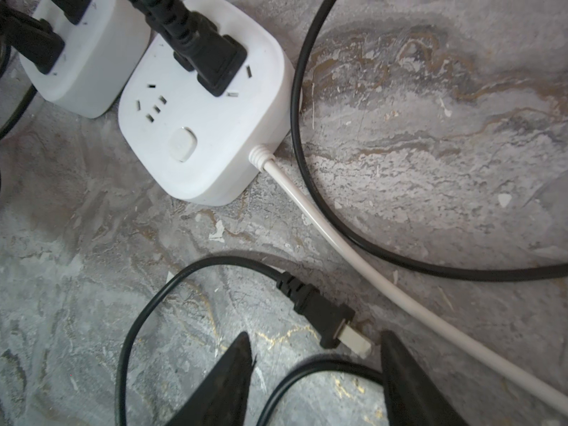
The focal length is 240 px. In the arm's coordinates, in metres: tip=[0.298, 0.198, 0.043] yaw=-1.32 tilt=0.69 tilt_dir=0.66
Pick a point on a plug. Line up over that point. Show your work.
Plug: pixel (330, 318)
Spot straight below the gripper: (329, 333)
Error right in the picture ≈ 0.000 m
Error up in the picture ≈ 0.005 m
Picture right, in the arm's axes = (cos(yaw), sin(yaw)) = (cos(-1.32), sin(-1.32)) = (0.248, -0.969)
Picture up, in the arm's axes = (-sin(yaw), cos(yaw)) = (0.969, 0.248)
Move = error right × picture right + error up × picture up = 0.000 × (0.248, -0.969) + 0.005 × (0.969, 0.248) = (0.005, 0.001) m
Goal = tip + move = (0.298, 0.198) + (0.005, 0.001) = (0.303, 0.199) m
Length of the move = √(0.005² + 0.001²) = 0.005 m
Lined up before the move (within 0.02 m)? 0.005 < 0.02, so yes
